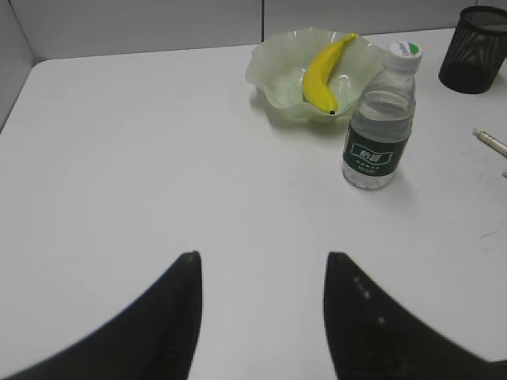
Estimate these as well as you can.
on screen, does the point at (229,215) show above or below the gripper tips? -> In the frame, the point at (229,215) is above the gripper tips.
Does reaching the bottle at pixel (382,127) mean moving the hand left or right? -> Pretty sure it's right.
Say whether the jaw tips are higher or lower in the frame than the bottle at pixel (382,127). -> The jaw tips are lower in the frame.
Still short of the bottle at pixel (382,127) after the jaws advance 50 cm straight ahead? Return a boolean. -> false
